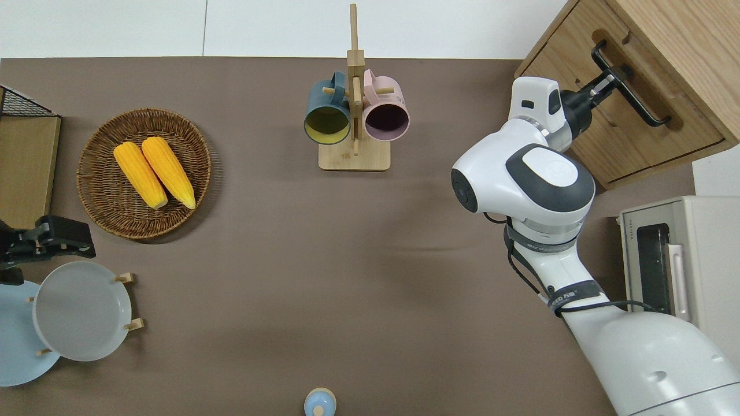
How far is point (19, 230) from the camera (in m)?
0.425
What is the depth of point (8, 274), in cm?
49.3
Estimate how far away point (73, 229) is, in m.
0.459
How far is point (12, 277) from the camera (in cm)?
49.7
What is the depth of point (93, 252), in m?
0.514
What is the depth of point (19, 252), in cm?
43.2
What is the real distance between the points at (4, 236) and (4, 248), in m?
0.013
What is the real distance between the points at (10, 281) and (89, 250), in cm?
9.7
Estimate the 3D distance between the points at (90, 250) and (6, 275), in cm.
9.7
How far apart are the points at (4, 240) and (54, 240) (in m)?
0.041
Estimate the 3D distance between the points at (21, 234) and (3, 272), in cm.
10.6
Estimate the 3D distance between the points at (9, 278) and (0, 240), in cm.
13.4
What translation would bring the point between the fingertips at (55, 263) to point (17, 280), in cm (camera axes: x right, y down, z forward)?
-3.7, 1.9, -1.4
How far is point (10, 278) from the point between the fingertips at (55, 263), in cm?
4.7
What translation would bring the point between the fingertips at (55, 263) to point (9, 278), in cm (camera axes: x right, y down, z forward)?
-3.8, 1.4, -2.4
